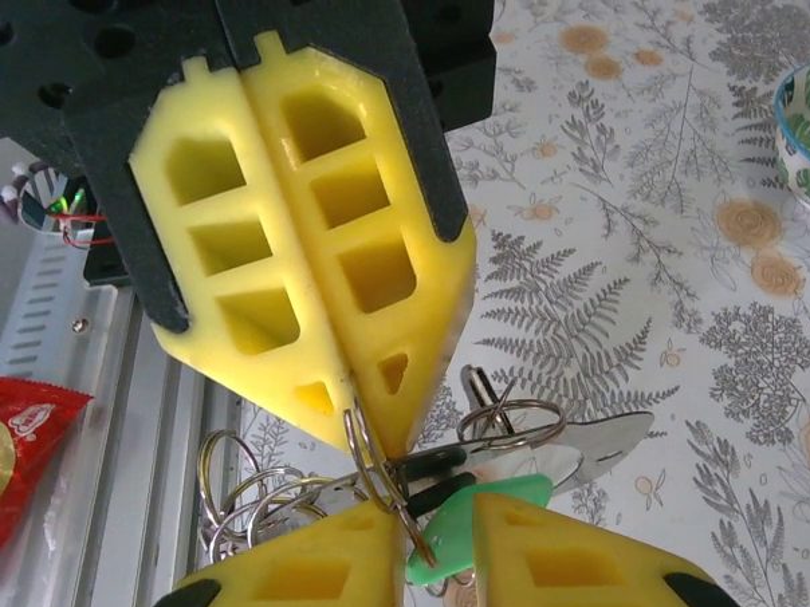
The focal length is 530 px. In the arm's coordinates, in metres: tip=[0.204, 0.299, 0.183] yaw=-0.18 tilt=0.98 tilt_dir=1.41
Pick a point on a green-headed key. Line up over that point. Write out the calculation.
Green-headed key: at (448, 527)
Going straight down, the gripper lands at: (440, 524)
Gap right in the picture ≈ 0.001 m
Gap up in the picture ≈ 0.000 m
Picture right, in the arm's axes = (cos(yaw), sin(yaw)) = (cos(-0.18), sin(-0.18)) = (0.984, -0.179)
Picture up, in the arm's axes = (-sin(yaw), cos(yaw)) = (0.179, 0.984)
Move = gap right × picture right + gap up × picture up = 0.001 × (0.984, -0.179) + 0.000 × (0.179, 0.984) = (0.001, 0.000) m
Target = tip + move = (0.204, 0.299) + (0.001, 0.000) = (0.205, 0.299) m
Distance to move = √(0.001² + 0.000²) = 0.001 m
Lined up before the move (within 0.02 m)? 0.001 < 0.02, so yes
